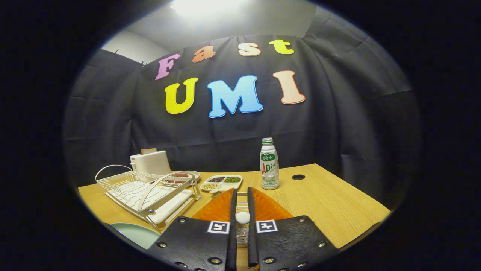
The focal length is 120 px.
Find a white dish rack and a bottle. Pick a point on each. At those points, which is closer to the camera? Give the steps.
White dish rack: pixel (146, 192), depth ~ 31.2 cm
Bottle: pixel (269, 163), depth ~ 36.8 cm
Compare the depths: 31.2 < 36.8
Closer to the camera: white dish rack
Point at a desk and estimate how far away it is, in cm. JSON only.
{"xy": [330, 203], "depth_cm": 21.2}
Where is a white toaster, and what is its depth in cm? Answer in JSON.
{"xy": [150, 161], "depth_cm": 46.5}
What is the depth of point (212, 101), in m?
0.74
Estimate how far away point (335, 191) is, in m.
0.27
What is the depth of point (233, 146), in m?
0.73
